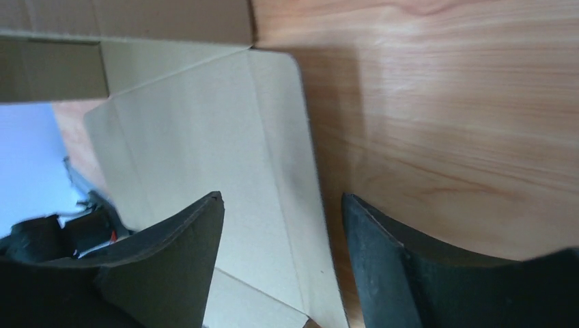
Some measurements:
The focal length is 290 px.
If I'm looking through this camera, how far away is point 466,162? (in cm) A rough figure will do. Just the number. 11
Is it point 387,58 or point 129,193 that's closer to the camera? point 387,58
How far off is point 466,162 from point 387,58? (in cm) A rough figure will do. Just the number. 5
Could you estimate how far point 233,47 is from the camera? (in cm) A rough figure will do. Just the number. 17
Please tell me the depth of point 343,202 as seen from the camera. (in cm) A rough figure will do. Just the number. 15
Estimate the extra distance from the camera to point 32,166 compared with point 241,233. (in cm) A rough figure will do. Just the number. 43
